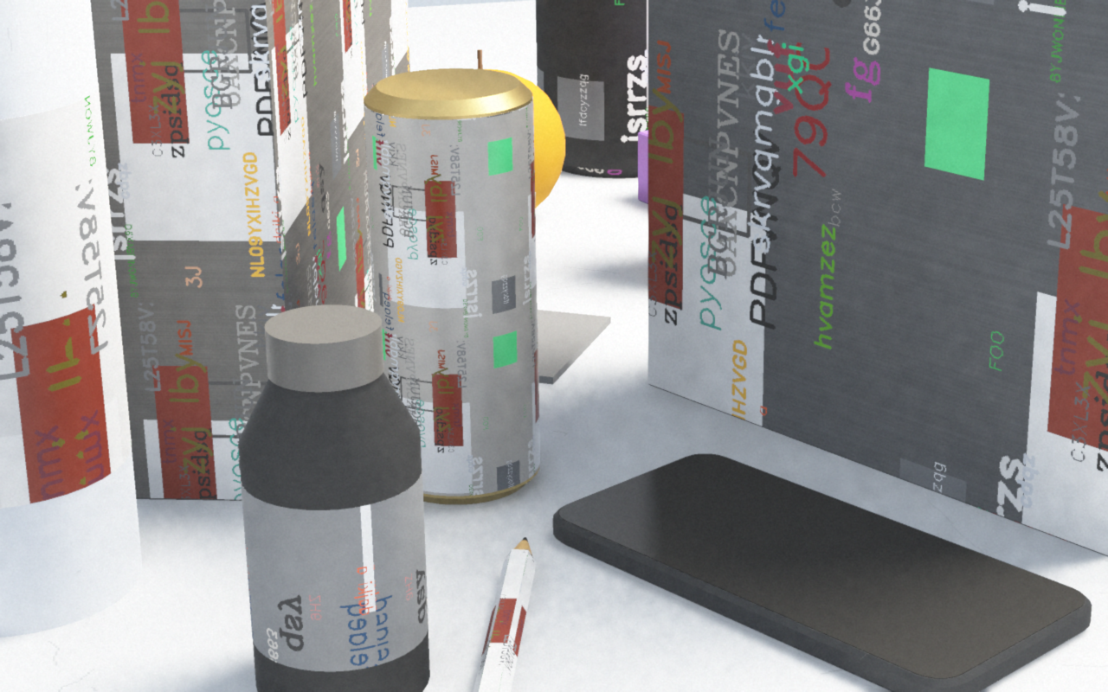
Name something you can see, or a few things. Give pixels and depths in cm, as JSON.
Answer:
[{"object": "bottle", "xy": [333, 513], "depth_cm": 52.9}, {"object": "phone", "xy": [826, 575], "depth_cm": 60.7}]

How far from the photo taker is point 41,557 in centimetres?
59.3

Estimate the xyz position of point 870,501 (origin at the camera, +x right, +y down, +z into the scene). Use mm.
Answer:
(102, 50, 675)

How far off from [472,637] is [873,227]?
7.57 inches

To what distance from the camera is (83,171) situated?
575 mm

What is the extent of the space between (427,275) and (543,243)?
11.82 inches

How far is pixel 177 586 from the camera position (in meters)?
0.63

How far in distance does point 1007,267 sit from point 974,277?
0.01m

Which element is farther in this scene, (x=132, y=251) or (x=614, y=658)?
(x=132, y=251)

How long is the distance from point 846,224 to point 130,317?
0.23m

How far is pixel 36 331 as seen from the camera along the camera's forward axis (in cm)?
57.2

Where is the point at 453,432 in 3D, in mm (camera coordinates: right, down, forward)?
(-32, 28, 664)

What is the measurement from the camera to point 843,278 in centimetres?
68.8

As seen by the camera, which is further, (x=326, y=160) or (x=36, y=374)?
(x=326, y=160)

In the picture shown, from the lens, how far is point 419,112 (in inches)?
24.83

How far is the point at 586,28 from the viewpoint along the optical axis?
1017mm

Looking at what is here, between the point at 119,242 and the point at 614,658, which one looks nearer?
the point at 614,658

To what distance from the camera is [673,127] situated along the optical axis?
732 mm
